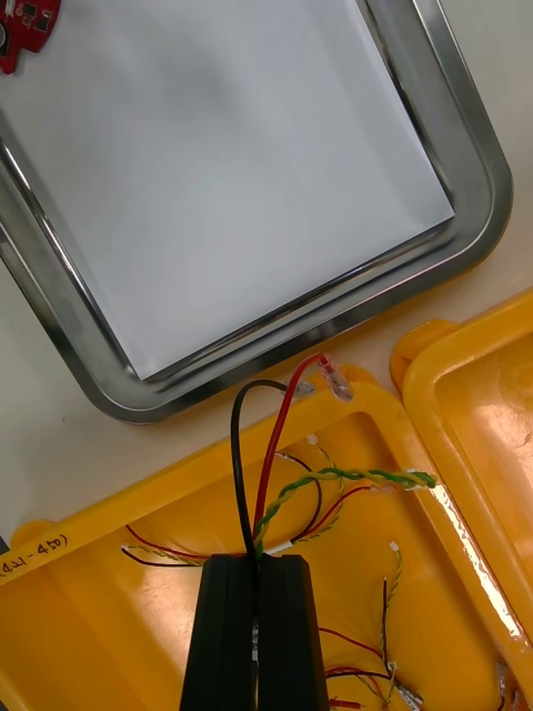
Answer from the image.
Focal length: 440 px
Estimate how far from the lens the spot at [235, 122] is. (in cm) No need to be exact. 24 cm
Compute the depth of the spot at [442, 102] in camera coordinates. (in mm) 212 mm
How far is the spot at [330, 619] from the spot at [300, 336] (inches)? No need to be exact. 8 in
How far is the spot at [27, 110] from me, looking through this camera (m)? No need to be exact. 0.25 m
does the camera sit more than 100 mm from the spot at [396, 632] yes
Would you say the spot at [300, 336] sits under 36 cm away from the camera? yes
